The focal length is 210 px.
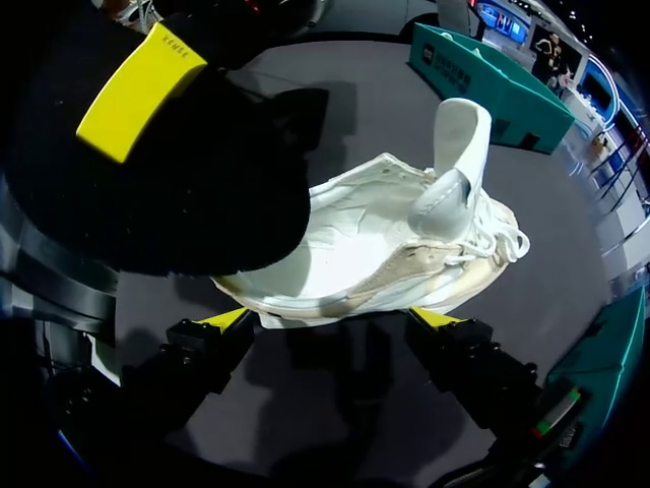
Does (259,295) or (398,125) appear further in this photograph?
(398,125)

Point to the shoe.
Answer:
(386, 255)

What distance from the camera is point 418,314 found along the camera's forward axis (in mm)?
103

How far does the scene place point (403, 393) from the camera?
0.500 feet

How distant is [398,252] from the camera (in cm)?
9.5

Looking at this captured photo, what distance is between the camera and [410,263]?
0.10 metres

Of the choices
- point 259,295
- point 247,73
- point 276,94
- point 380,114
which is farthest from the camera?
point 247,73

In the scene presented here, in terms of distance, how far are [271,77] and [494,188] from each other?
52.5 cm

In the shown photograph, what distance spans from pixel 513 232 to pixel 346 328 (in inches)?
6.60

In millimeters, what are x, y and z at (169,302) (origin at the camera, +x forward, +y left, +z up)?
(196, 192, -82)

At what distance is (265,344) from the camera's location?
0.18 m

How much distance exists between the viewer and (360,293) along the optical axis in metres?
0.11

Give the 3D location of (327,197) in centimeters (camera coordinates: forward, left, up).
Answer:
(14.3, 0.1, 2.4)

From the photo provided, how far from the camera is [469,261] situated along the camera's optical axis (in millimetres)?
140

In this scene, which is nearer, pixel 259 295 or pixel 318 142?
pixel 259 295

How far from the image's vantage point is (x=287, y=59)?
475 mm

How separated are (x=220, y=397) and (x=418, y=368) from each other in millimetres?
201

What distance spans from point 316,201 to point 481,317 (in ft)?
0.68
